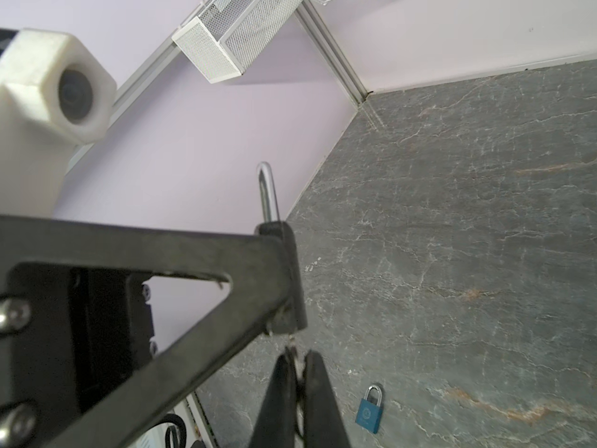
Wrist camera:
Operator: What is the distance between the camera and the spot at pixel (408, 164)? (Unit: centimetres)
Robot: About 55.3cm from the camera.
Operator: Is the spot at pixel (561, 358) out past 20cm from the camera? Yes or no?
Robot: yes
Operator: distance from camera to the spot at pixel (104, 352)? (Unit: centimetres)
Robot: The camera is 11.6cm from the spot at pixel (104, 352).
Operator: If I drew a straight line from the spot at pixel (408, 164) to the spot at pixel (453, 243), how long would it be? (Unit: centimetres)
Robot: I'd say 18.0cm.
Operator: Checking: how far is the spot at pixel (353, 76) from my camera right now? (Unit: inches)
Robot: Depth: 31.1in.
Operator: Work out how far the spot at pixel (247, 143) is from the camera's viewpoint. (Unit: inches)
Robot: 27.3in.
